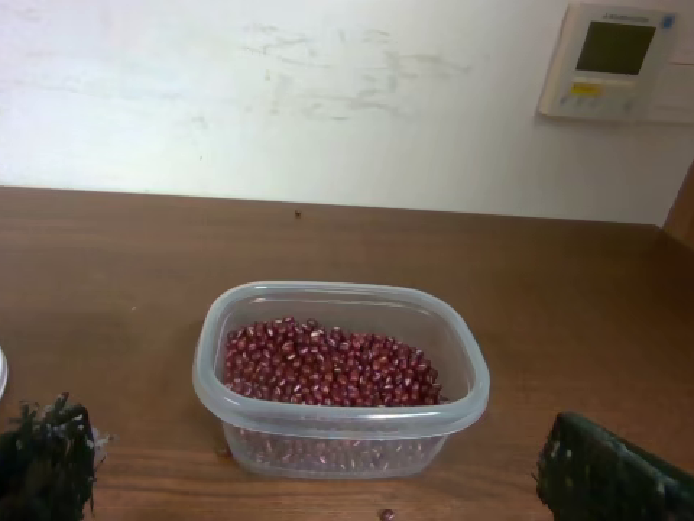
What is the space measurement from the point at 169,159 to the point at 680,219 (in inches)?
27.48

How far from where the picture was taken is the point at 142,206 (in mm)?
559

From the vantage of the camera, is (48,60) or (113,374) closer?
(113,374)

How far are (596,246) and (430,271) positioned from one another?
0.826 ft

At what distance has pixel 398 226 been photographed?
59.1 centimetres

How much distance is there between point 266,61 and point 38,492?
1.745 feet

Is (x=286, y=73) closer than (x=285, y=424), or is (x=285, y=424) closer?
(x=285, y=424)

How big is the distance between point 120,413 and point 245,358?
0.09 meters

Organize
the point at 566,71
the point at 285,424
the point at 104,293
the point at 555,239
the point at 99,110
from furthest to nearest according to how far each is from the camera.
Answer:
the point at 555,239
the point at 566,71
the point at 99,110
the point at 104,293
the point at 285,424

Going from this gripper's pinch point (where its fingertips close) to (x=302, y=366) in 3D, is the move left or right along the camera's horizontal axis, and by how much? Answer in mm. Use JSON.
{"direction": "left", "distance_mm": 22}

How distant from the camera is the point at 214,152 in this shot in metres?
0.58

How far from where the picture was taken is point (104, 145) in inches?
21.98

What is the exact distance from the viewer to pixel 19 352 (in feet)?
1.08

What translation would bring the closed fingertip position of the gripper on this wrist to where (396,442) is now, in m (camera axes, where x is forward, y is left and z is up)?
(0.153, -0.031, -0.060)

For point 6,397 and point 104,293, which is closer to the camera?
point 6,397

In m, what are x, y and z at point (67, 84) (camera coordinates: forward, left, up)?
(0.521, 0.323, 0.203)

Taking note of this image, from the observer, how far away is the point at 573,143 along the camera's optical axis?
626 millimetres

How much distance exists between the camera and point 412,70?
1.830 feet

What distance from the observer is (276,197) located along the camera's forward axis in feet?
2.02

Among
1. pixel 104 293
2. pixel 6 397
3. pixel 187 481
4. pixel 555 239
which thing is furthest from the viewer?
pixel 555 239

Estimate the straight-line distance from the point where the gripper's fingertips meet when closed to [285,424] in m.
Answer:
0.14

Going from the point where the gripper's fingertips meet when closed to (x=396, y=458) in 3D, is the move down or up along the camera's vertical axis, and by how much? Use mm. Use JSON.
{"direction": "down", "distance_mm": 74}

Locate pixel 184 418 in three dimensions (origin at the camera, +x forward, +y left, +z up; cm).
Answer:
(29.8, 10.5, -10.2)

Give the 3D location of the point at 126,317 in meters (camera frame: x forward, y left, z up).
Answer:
(0.378, 0.182, -0.047)

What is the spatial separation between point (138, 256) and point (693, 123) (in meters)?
0.71

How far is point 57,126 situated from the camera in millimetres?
542

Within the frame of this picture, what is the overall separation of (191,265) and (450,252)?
0.943 ft
